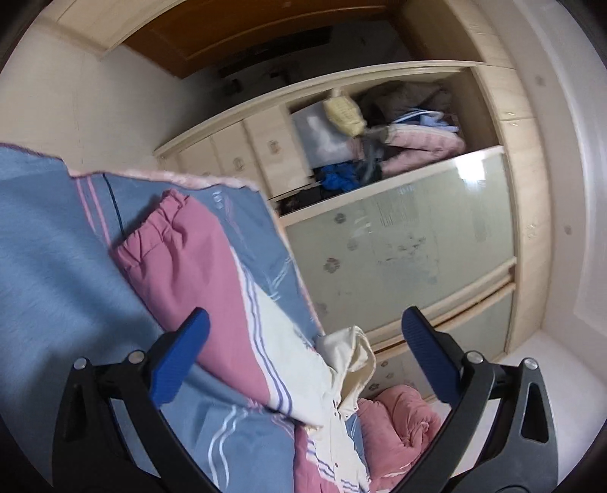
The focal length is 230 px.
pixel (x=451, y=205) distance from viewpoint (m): 1.038
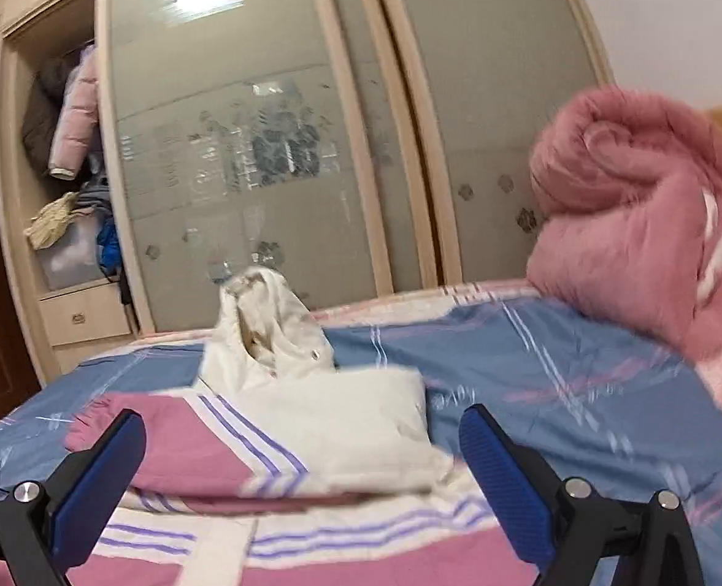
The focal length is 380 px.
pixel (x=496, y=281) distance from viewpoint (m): 1.083
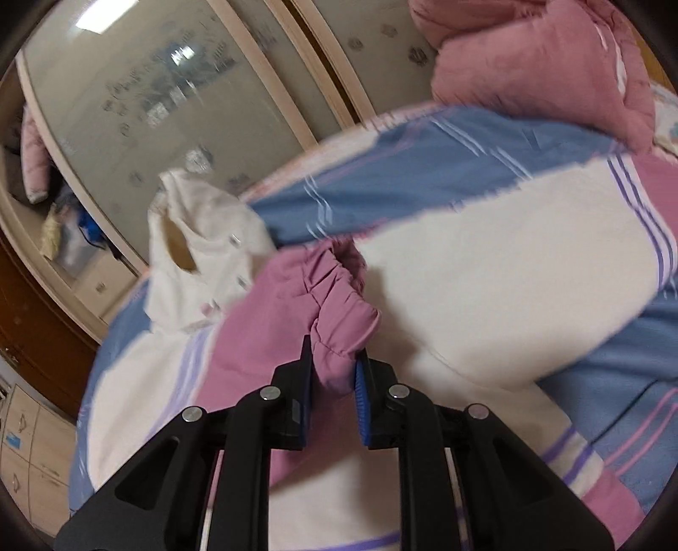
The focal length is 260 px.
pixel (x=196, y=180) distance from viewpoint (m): 0.321
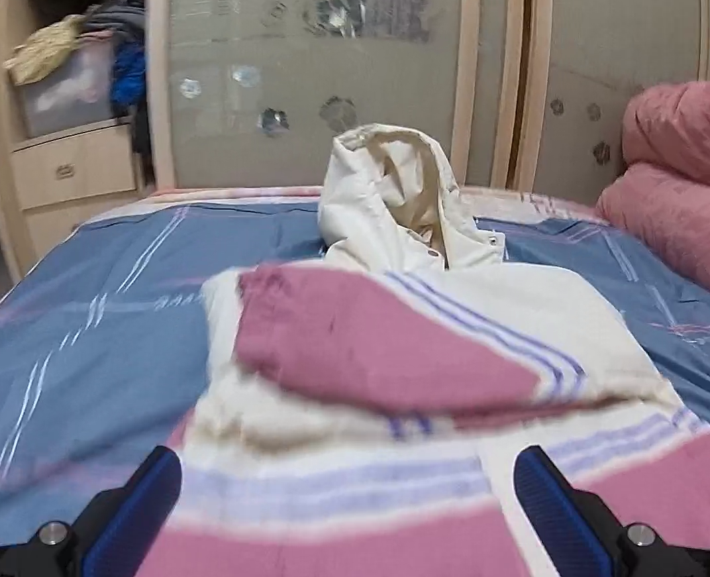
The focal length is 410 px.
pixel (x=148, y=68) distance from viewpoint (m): 0.804
